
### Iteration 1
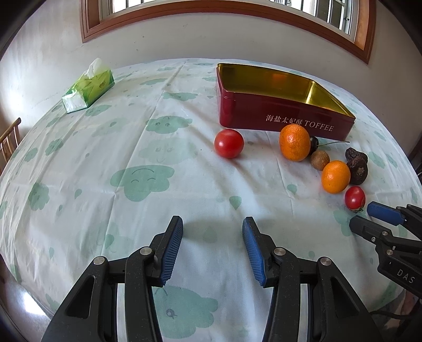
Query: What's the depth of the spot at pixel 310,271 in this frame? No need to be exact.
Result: 6 cm
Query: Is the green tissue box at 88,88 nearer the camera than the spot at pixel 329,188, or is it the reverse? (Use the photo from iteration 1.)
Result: the spot at pixel 329,188
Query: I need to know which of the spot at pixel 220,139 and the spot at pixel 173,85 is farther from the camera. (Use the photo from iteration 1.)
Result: the spot at pixel 173,85

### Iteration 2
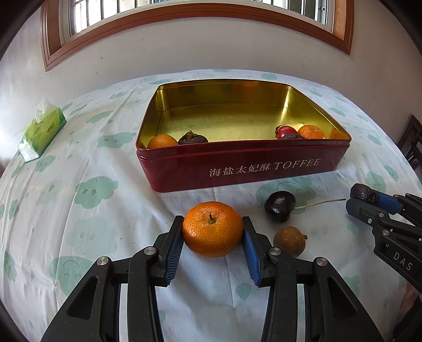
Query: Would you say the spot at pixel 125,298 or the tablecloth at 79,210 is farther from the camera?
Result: the tablecloth at 79,210

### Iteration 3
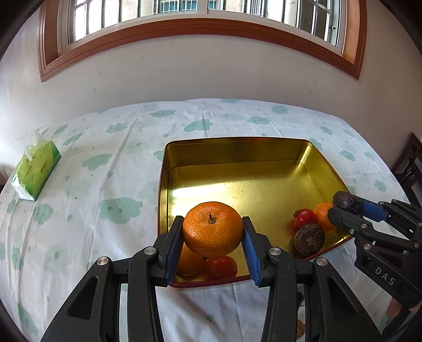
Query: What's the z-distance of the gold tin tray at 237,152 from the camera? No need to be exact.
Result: 24 cm
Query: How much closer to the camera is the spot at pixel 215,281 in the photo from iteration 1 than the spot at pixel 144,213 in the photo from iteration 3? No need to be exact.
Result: 9 cm
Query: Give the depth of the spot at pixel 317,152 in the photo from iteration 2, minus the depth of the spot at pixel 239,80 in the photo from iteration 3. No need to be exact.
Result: -38 cm
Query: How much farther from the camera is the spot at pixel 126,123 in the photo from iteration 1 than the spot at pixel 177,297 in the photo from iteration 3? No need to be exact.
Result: 9 cm
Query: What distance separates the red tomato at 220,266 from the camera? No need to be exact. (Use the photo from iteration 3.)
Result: 13 cm
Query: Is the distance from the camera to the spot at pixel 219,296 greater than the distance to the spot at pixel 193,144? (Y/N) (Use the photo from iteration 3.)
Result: N
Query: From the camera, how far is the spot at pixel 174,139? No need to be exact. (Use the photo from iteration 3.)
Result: 30 cm
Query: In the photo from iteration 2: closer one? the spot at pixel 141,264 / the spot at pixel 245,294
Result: the spot at pixel 141,264
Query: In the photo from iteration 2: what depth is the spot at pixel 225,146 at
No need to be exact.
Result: 12 cm
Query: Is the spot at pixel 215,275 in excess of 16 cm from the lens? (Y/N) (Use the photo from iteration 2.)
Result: N
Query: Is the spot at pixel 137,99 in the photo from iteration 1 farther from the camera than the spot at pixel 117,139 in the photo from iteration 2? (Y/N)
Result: Y
